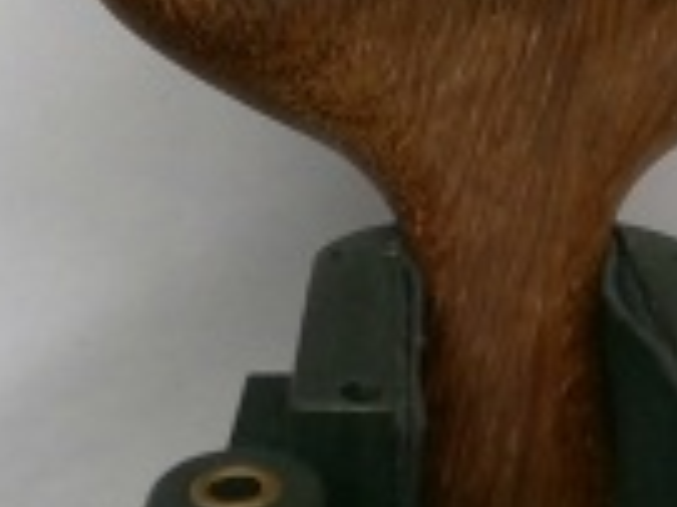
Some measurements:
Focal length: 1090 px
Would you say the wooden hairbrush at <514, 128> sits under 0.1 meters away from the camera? yes
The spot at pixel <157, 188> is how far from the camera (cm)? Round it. I'd say 16 centimeters.
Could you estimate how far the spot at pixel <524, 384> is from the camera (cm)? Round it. 8 centimeters or so.
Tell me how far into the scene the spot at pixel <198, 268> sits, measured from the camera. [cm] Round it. Roughly 15 centimeters from the viewpoint.
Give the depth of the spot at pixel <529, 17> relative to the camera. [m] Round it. Maybe 0.08 meters.
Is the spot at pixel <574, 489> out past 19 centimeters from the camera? no
